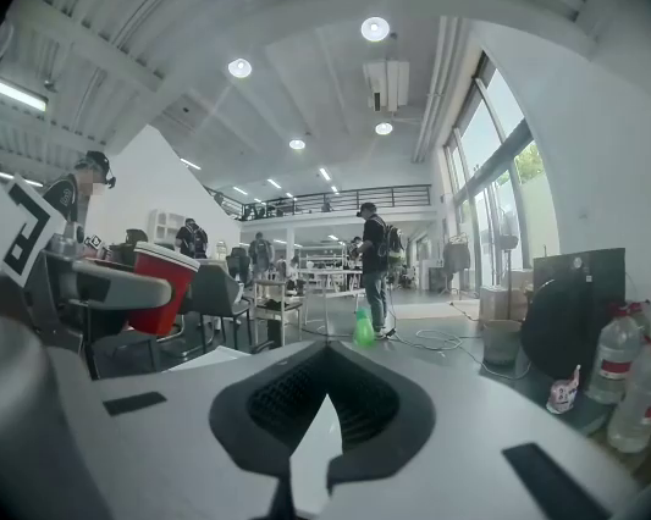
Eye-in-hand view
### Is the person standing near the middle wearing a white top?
No, the person standing near the middle is wearing a black top.

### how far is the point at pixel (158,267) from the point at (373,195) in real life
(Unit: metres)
6.77

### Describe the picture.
A wide-angle view from a gripper shows a bright, high-ceilinged workshop with several people, tables and chairs, a railed upper level and tall windows on the right.

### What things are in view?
In view are people, chairs, tables, a red container with a white rim, a bright green object on the floor, cables, large clear bottles, ceiling lights, a railing and tall windows.

